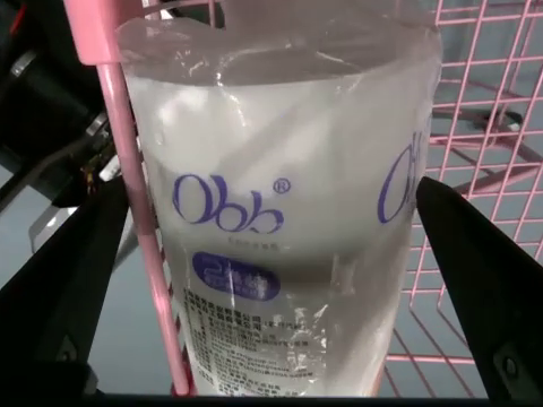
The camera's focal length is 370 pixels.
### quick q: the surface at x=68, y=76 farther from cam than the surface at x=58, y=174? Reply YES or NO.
NO.

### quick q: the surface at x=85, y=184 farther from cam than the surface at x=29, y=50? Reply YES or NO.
YES.

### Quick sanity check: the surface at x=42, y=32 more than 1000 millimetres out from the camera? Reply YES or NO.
NO.

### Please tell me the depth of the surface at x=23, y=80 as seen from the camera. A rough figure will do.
566 millimetres.

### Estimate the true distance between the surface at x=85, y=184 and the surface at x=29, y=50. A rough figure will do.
260 millimetres.

